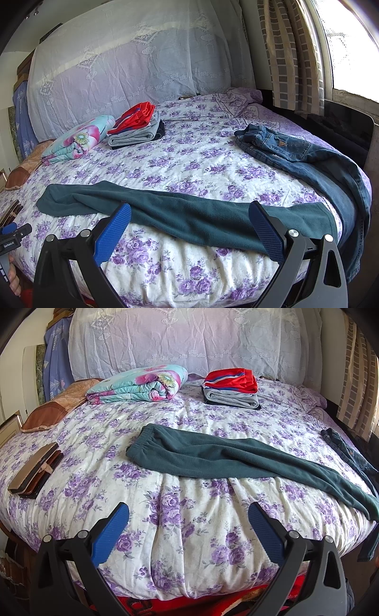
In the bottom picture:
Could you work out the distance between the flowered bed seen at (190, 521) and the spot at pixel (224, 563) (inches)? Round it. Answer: approx 3 in
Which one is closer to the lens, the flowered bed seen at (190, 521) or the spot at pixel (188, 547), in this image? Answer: The spot at pixel (188, 547) sits closer.
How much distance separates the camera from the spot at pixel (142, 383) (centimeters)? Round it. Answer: Estimated at 50 cm.
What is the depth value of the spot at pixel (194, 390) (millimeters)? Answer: The camera is 704 mm from the spot at pixel (194, 390).
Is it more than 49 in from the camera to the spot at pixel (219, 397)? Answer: nope
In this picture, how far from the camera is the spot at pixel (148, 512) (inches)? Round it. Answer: Roughly 7 in from the viewpoint.
